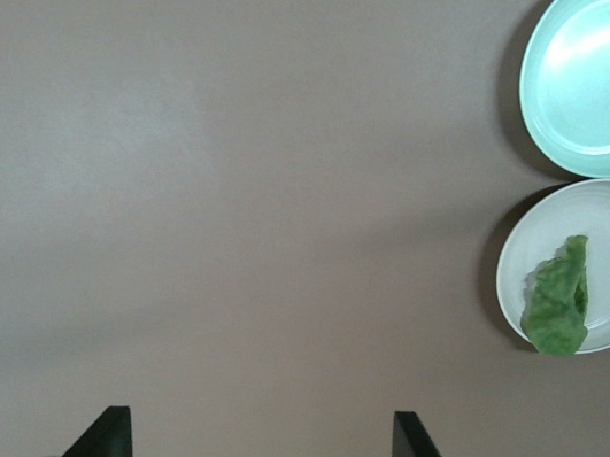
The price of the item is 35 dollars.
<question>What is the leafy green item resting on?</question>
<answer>The leafy green item is resting on a white plate.</answer>
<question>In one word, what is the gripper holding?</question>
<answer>Nothing</answer>
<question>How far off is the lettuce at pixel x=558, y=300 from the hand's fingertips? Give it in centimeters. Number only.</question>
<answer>42.9</answer>
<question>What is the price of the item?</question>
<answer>The price of the item is 35 dollars.</answer>
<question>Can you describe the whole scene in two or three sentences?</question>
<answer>A plain greyish-brown surface fills most of the view. At the right edge are a pale turquoise dish and a white plate with a green leaf on it, both partly cut off by the frame. Two dark gripper fingertips show at the bottom edge.</answer>
